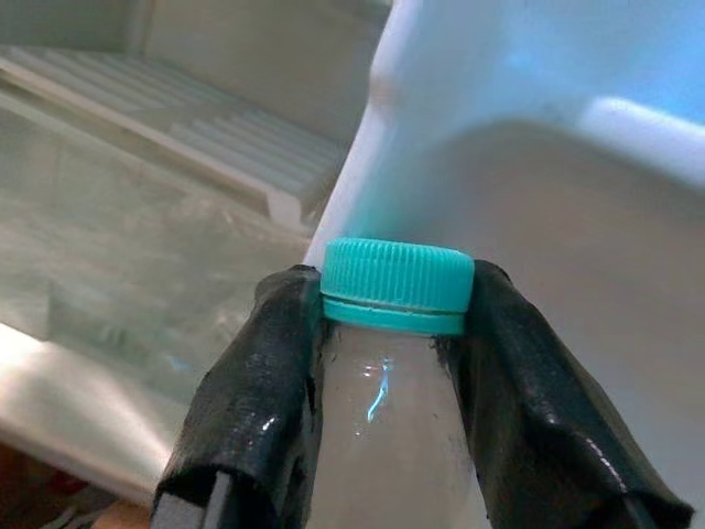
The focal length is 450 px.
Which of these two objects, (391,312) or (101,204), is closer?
(391,312)

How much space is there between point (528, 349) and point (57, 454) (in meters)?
0.408

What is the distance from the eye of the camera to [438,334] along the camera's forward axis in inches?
3.23

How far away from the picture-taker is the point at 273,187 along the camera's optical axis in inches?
12.46

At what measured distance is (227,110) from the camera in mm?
405

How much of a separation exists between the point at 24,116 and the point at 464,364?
390 millimetres

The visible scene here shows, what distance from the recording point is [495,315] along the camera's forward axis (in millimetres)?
74

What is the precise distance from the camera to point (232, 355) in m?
0.065

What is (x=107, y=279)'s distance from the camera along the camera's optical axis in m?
0.387

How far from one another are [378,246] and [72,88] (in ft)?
1.125

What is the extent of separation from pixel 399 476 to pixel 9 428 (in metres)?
0.389

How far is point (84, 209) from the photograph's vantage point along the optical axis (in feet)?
1.186

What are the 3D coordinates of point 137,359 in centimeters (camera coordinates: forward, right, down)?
(41.7, -20.3, 9.6)

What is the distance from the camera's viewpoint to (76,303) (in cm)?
40.3

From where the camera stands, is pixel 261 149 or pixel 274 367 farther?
pixel 261 149

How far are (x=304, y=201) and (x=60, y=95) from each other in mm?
197

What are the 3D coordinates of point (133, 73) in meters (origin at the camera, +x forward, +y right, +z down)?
(0.391, -0.194, -0.165)

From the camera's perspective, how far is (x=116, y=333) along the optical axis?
1.345 feet

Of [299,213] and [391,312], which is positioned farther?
[299,213]

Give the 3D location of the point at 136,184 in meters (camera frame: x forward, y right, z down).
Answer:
(0.343, -0.168, -0.058)

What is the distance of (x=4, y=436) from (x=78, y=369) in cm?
7.4
